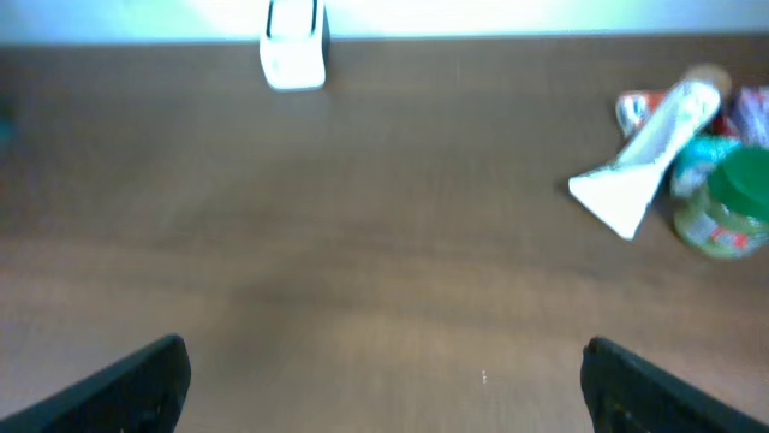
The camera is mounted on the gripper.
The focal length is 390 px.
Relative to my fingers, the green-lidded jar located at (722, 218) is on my right.
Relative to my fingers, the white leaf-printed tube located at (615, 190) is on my right.
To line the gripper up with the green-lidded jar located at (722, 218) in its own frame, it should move 292 millimeters right and 69 millimeters down.
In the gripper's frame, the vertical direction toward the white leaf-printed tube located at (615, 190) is down.
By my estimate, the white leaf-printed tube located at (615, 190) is 391 millimeters from the camera.
